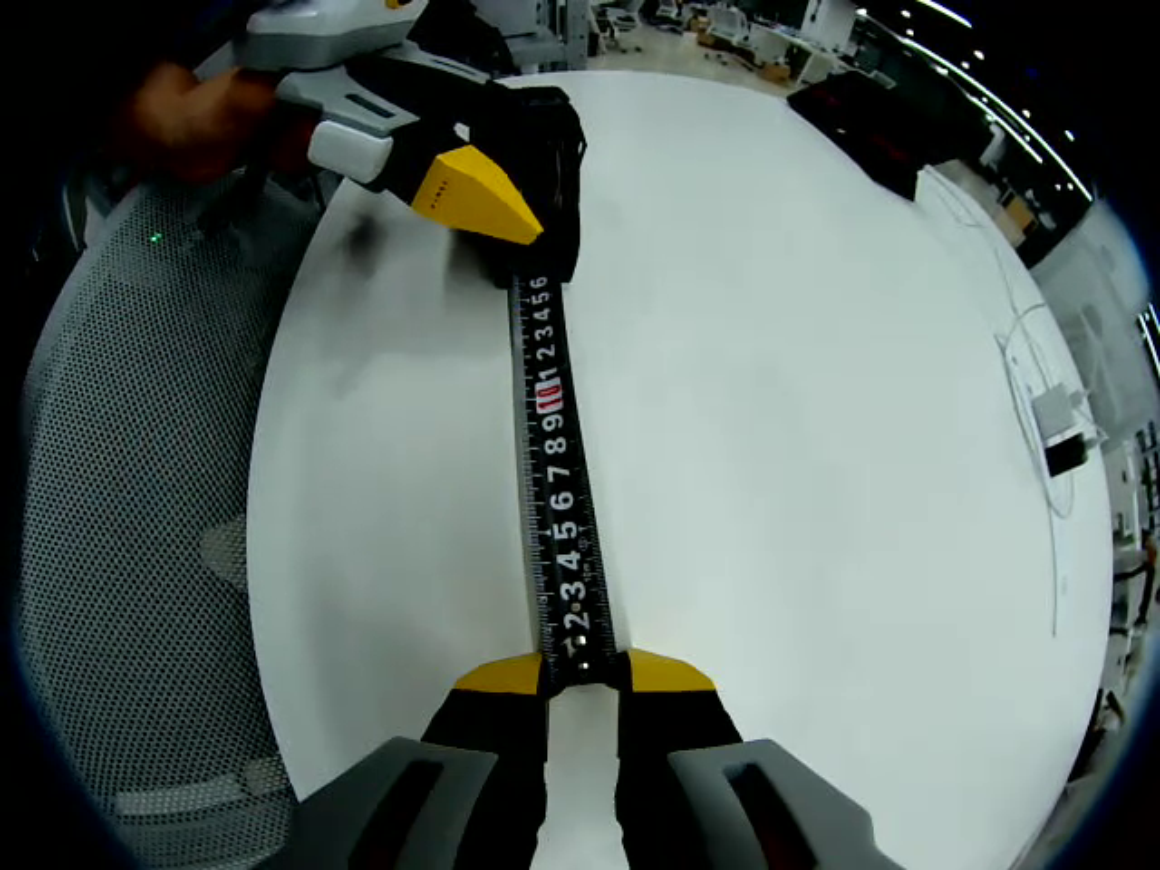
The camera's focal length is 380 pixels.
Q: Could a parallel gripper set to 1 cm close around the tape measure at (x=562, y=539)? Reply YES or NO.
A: NO.
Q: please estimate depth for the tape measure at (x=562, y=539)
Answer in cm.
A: Estimated at 11.7 cm.
